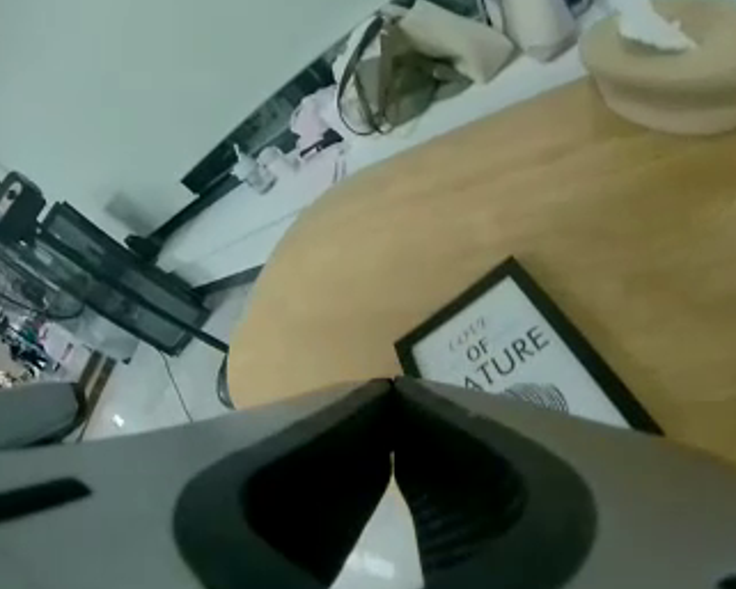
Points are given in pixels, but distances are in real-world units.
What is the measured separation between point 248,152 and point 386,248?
3.383 ft

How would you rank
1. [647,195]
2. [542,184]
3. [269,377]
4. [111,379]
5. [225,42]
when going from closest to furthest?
[647,195] < [542,184] < [269,377] < [225,42] < [111,379]

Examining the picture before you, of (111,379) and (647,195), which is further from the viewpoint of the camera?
(111,379)

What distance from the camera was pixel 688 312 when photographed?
190 mm

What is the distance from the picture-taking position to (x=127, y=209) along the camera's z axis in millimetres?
1790

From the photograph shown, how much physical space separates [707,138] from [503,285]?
24.3cm

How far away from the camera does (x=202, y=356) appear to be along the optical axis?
174.9 centimetres

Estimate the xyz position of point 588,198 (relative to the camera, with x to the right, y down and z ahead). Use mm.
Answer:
(212, -85, 286)

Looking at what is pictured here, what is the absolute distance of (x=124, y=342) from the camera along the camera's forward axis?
2.62m

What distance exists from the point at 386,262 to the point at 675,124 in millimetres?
360

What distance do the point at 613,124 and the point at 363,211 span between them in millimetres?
383

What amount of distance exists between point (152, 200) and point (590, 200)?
1.97m

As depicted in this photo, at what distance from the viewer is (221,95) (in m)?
1.01

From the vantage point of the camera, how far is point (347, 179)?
0.66 m

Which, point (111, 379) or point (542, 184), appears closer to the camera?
point (542, 184)

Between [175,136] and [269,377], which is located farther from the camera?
[175,136]

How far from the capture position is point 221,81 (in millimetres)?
965

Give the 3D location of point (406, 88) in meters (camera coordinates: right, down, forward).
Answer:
(0.086, -0.469, 0.695)

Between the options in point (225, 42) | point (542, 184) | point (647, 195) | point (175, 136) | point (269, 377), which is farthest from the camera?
point (175, 136)

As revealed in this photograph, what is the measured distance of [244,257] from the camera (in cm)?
153.9

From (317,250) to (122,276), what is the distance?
5.254ft

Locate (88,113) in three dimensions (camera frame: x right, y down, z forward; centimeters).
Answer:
(-127.1, -72.4, 118.0)

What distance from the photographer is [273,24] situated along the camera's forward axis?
0.77 meters
